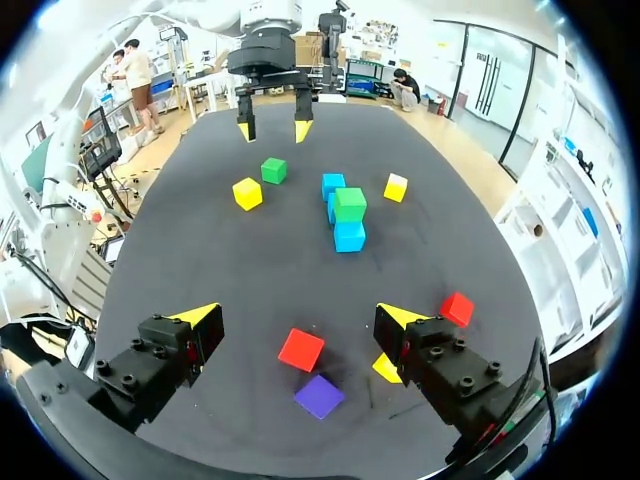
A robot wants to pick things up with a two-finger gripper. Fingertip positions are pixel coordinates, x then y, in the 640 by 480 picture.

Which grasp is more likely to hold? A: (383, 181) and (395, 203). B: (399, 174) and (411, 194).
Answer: A

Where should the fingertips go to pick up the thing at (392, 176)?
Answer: [[379, 186], [408, 197]]

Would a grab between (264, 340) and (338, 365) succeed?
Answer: Yes

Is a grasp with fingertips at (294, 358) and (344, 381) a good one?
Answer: No

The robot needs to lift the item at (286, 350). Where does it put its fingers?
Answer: [[276, 342], [327, 362]]

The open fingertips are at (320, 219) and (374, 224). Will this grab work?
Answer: Yes

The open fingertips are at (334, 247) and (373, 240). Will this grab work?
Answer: No

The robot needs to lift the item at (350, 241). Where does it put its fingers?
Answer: [[326, 222], [369, 221]]

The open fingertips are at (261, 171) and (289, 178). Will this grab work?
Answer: Yes

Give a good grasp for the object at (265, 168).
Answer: [[259, 170], [292, 179]]

